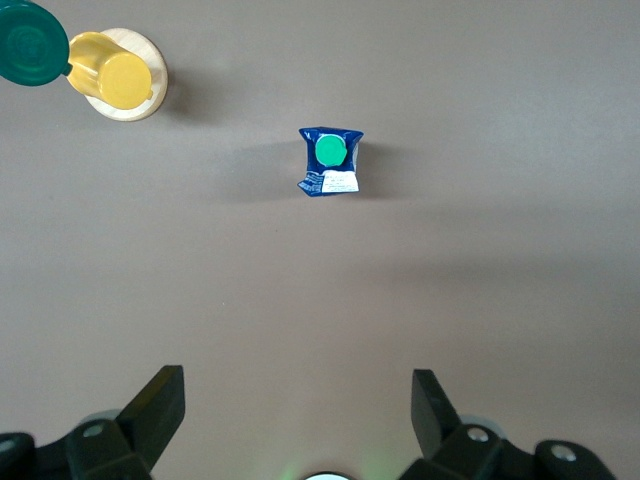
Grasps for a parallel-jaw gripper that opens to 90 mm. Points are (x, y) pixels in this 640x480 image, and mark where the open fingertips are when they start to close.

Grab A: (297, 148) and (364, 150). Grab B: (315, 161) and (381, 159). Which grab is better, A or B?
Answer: A

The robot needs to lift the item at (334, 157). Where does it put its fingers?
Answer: [[299, 161], [365, 161]]

